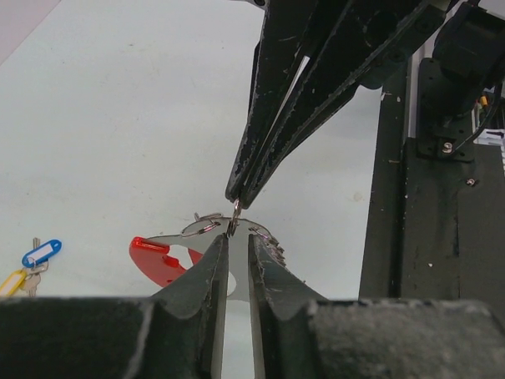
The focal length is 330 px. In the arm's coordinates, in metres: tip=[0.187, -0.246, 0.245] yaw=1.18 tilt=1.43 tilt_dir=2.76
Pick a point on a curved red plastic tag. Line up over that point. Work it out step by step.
Curved red plastic tag: pixel (149, 255)
Spot straight below the gripper: (261, 331)
Offset right in the picture ≈ -0.054 m
Offset up in the picture ≈ 0.009 m
Picture right, in the arm's axes = (cos(yaw), sin(yaw)) = (cos(1.18), sin(1.18)) = (0.381, 0.925)
Picture up, in the arm's axes = (-sin(yaw), cos(yaw)) = (-0.925, 0.381)
Move = offset right × picture right + offset up × picture up = -0.054 × (0.381, 0.925) + 0.009 × (-0.925, 0.381) = (-0.029, -0.047) m
New position = tip + move = (0.187, -0.246) + (-0.029, -0.047) = (0.158, -0.293) m
Distance to move = √((-0.029)² + (-0.047)²) = 0.055 m
Lined up to begin with (within 0.02 m)? 0.055 ≥ 0.02, so no
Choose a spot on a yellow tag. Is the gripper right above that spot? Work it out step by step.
Yellow tag: pixel (16, 279)
Spot straight below the gripper: (261, 331)
Offset right in the picture ≈ -0.299 m
Offset up in the picture ≈ 0.066 m
Picture right, in the arm's axes = (cos(yaw), sin(yaw)) = (cos(1.18), sin(1.18)) = (0.381, 0.925)
Picture up, in the arm's axes = (-sin(yaw), cos(yaw)) = (-0.925, 0.381)
Move = offset right × picture right + offset up × picture up = -0.299 × (0.381, 0.925) + 0.066 × (-0.925, 0.381) = (-0.175, -0.251) m
New position = tip + move = (0.187, -0.246) + (-0.175, -0.251) = (0.012, -0.497) m
Distance to move = √((-0.175)² + (-0.251)²) = 0.306 m
Lined up (within 0.02 m)? 0.306 ≥ 0.02, so no
